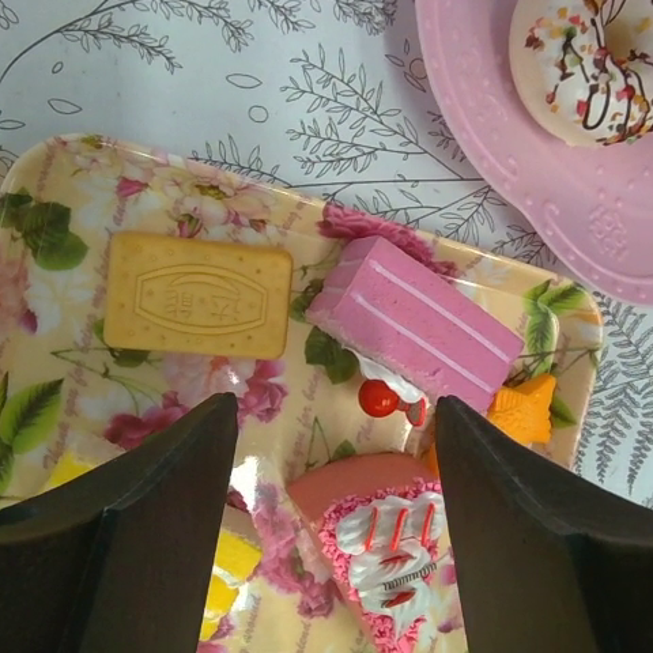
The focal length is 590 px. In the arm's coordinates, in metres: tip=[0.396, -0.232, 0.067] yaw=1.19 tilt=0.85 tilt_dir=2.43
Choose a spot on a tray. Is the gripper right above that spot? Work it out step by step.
Tray: at (38, 367)
Spot straight below the gripper: (284, 374)
Error right in the picture: about -0.075 m
Error up in the picture: about 0.005 m
Picture right, in the arm's axes = (cos(yaw), sin(yaw)) = (cos(1.19), sin(1.19)) = (0.372, 0.928)
Picture up, in the arm's axes = (-sin(yaw), cos(yaw)) = (-0.928, 0.372)
Move = error right * picture right + error up * picture up = -0.075 * (0.372, 0.928) + 0.005 * (-0.928, 0.372) = (-0.033, -0.068) m
New position = tip + move = (0.396, -0.232) + (-0.033, -0.068) = (0.363, -0.300) m
Length of the move = sqrt((-0.033)^2 + (-0.068)^2) = 0.076 m
Lined up (within 0.02 m)? 0.076 >= 0.02, so no
